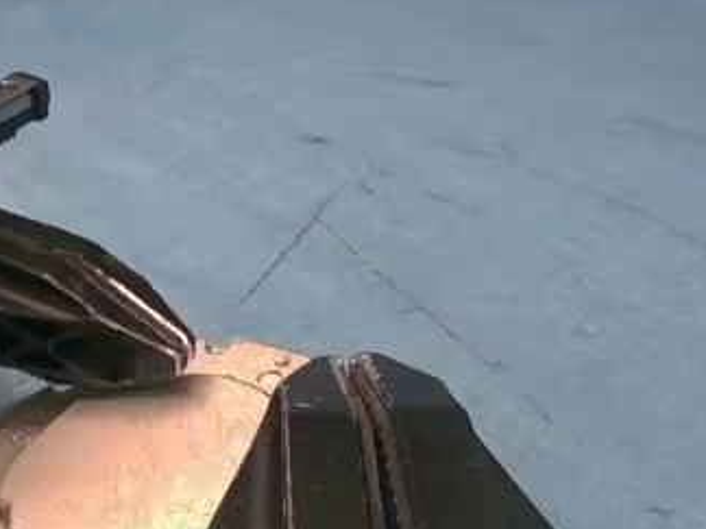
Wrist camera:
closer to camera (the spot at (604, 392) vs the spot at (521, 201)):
the spot at (604, 392)
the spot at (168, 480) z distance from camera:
147 mm
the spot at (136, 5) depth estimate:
501 mm
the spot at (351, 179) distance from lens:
329 mm
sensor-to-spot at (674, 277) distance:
270 mm
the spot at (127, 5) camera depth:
502 mm
